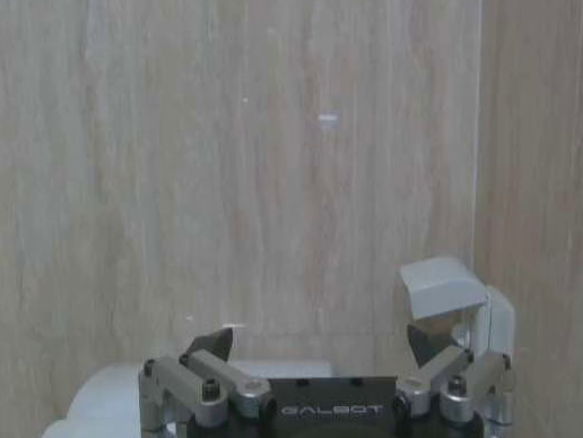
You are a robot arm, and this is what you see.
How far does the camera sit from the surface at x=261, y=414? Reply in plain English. Roughly 5.3 in from the viewpoint.
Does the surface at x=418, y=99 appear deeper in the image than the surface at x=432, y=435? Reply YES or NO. YES
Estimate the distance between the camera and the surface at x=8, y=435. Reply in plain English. About 30.8 in.
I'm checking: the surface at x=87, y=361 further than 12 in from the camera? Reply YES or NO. YES
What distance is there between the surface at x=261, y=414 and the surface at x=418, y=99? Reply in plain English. approx 24.4 in
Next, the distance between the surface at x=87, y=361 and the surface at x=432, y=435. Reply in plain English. My estimate is 31.2 in.
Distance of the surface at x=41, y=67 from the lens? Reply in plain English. 27.3 in.
